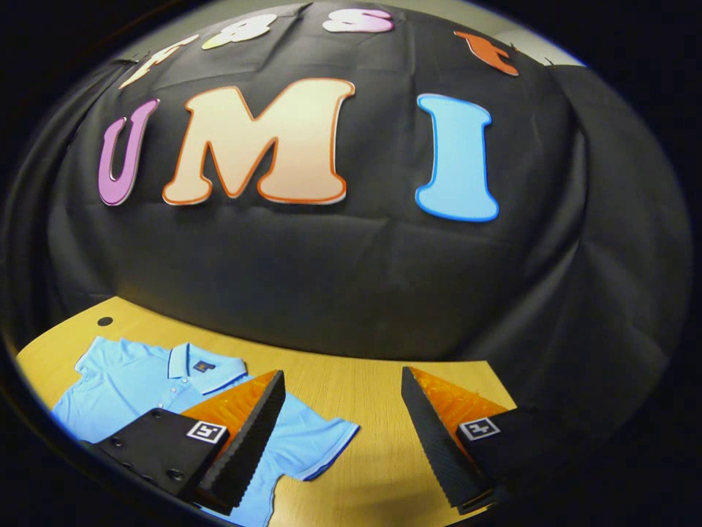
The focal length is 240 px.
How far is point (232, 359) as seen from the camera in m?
0.39

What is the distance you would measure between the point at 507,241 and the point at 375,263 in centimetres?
27.9

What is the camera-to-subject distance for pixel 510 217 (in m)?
0.38

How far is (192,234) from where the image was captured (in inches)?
14.93

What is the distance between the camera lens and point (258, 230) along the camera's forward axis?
38.2cm

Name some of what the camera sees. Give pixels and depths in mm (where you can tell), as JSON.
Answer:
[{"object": "light blue polo shirt", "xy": [155, 384]}, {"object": "wooden table", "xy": [382, 468]}, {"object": "black cloth wall", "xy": [345, 278], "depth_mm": 412}]

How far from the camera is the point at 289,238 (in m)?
0.39

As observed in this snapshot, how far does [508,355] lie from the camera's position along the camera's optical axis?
0.48m

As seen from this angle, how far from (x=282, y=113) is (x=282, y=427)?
592mm

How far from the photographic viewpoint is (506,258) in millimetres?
404

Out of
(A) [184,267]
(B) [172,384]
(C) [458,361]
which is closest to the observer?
(B) [172,384]

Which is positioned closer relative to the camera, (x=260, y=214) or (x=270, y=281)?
(x=260, y=214)

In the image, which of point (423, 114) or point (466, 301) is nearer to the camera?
point (423, 114)

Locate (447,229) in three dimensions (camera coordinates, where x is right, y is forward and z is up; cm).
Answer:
(17.1, 38.5, 6.9)

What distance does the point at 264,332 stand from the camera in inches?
18.18

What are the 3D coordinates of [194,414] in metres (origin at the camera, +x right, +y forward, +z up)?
(-0.072, 0.067, -0.079)

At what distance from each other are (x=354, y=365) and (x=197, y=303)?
38.4 cm

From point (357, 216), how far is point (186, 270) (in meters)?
0.38
